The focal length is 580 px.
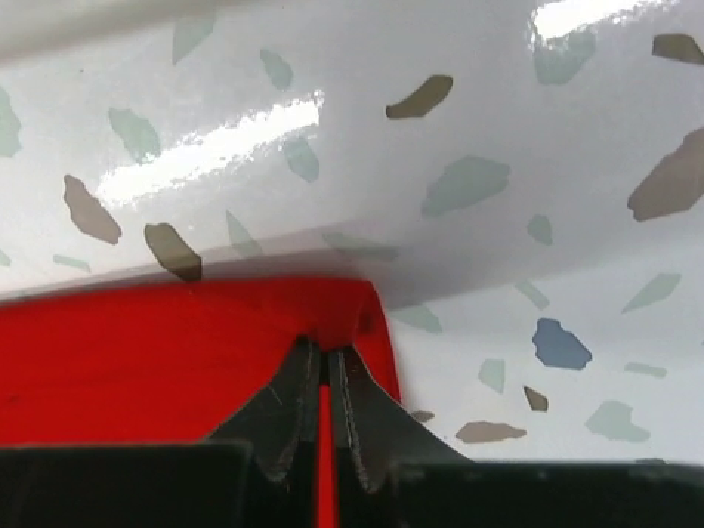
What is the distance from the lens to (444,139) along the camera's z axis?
11.9 cm

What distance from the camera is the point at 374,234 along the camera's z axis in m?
0.137

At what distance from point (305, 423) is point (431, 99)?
6.5 centimetres

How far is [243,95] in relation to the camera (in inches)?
4.65

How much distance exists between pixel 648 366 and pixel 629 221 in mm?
49

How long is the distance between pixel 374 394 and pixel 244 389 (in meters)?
0.086

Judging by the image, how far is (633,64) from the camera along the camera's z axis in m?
0.105

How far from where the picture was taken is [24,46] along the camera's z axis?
11.7 centimetres

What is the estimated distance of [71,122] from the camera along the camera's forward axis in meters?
0.128

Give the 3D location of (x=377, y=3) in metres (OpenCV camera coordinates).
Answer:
(0.004, -0.046, 0.103)

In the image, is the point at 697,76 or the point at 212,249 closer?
the point at 697,76

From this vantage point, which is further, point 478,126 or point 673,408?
point 673,408

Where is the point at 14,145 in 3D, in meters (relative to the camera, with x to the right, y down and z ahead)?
(-0.079, -0.028, 0.134)

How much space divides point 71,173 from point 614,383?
15.0 centimetres

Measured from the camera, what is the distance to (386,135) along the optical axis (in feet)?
0.393

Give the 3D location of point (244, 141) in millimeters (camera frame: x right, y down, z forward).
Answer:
(-23, -26, 125)

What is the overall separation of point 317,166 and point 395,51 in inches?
1.19

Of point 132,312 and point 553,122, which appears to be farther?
point 132,312

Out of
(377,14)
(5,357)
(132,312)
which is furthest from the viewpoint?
(5,357)

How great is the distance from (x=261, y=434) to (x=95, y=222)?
0.089m

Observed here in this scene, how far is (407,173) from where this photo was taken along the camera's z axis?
12.5 centimetres

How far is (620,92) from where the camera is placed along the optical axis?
0.108m

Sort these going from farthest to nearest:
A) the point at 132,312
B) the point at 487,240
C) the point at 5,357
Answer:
the point at 5,357 > the point at 132,312 > the point at 487,240
